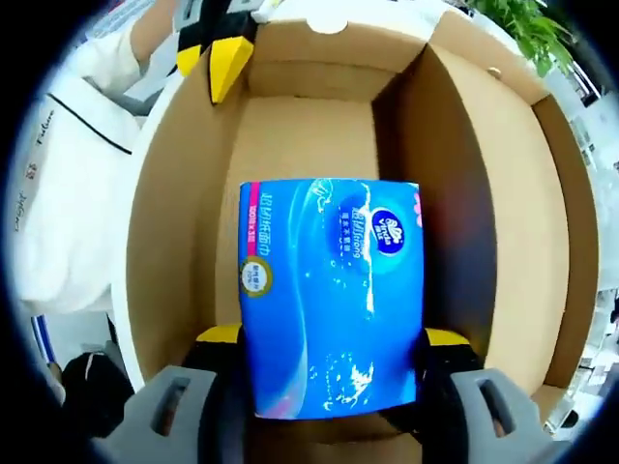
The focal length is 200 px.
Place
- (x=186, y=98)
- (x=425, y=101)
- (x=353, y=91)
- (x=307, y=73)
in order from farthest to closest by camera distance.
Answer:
(x=353, y=91) → (x=307, y=73) → (x=425, y=101) → (x=186, y=98)

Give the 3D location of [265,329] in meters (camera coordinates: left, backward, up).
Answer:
(0.027, -0.081, -0.041)

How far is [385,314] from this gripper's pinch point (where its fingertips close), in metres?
0.049

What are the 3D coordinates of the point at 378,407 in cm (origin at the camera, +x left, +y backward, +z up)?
(-2.8, -7.7, -9.2)

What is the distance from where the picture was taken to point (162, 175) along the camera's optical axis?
0.226 ft

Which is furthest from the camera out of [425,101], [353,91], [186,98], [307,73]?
[353,91]

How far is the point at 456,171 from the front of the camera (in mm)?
90

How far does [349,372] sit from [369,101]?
21.5 cm

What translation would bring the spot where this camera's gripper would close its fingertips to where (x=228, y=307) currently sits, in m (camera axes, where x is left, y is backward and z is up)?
(0.085, -0.008, 0.000)

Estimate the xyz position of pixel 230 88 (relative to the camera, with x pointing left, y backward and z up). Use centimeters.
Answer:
(7.4, -11.4, 11.4)

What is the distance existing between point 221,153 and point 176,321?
121mm

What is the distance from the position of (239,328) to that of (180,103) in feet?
0.388

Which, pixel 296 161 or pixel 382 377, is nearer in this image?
pixel 382 377

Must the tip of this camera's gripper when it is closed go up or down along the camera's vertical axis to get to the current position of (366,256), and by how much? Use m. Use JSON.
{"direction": "up", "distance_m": 0.046}

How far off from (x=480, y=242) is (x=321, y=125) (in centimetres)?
15.2

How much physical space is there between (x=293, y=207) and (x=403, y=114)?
0.126 metres

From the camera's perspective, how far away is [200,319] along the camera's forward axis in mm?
109

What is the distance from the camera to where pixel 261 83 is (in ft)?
0.461

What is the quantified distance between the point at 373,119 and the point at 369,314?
0.167m

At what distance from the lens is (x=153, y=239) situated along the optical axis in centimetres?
6.7

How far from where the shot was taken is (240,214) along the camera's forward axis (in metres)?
0.088

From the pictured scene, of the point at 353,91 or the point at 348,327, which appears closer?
the point at 348,327

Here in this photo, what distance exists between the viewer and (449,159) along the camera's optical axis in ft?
0.309

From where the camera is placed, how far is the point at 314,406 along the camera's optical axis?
0.243 ft

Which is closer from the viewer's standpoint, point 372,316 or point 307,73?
point 372,316

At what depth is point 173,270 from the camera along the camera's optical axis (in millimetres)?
83

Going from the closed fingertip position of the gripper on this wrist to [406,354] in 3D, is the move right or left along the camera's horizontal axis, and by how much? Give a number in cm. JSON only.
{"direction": "right", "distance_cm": 2.9}
